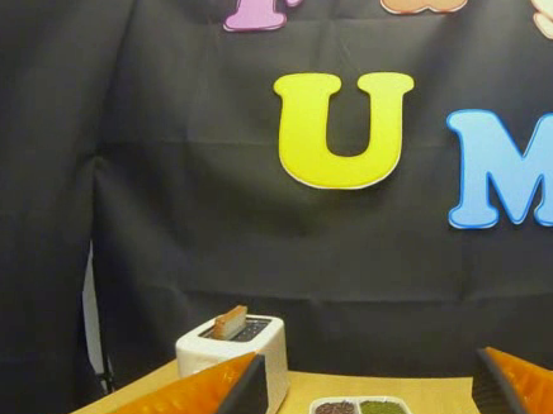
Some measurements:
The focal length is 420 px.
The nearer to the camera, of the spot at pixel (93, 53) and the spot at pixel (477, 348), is the spot at pixel (477, 348).
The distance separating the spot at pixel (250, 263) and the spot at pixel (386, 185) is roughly 349 mm.
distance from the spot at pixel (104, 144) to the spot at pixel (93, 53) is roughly 279 mm
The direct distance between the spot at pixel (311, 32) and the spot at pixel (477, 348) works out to 932 mm.
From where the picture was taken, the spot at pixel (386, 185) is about 851 mm away.
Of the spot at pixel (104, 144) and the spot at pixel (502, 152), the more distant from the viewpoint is the spot at pixel (104, 144).
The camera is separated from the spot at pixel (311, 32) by 945 mm.
